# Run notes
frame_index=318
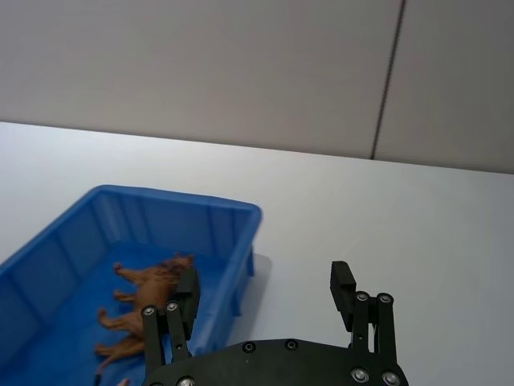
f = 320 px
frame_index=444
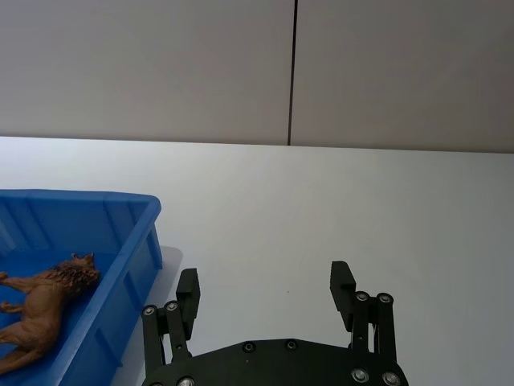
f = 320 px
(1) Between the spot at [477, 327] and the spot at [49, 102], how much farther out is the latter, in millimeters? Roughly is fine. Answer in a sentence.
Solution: The gap is 248 mm.
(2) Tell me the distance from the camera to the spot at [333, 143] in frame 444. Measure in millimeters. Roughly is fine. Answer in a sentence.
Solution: The spot at [333, 143] in frame 444 sits about 512 mm away.
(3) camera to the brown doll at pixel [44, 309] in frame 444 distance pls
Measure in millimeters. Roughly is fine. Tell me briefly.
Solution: Somewhere near 237 mm.
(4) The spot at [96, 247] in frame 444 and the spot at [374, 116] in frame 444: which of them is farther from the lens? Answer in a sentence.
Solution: The spot at [374, 116] in frame 444, it's more distant.
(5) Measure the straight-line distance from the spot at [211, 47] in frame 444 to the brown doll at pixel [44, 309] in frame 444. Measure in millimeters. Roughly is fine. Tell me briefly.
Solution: roughly 369 mm
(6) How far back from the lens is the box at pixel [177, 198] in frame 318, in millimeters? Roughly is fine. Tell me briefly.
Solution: Roughly 302 mm from the viewpoint.
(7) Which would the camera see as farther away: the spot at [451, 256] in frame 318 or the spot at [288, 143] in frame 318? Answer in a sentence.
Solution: I'd go with the spot at [288, 143] in frame 318.
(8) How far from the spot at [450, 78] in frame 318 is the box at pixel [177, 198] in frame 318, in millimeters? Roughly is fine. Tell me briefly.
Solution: Looks like 376 mm.
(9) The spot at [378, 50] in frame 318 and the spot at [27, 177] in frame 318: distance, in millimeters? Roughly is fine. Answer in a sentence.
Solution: It comes to 533 mm.
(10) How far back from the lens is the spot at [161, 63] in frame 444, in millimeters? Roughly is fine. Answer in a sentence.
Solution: The spot at [161, 63] in frame 444 sits about 459 mm away.
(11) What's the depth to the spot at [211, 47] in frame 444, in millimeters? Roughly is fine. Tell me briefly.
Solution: Around 441 mm.
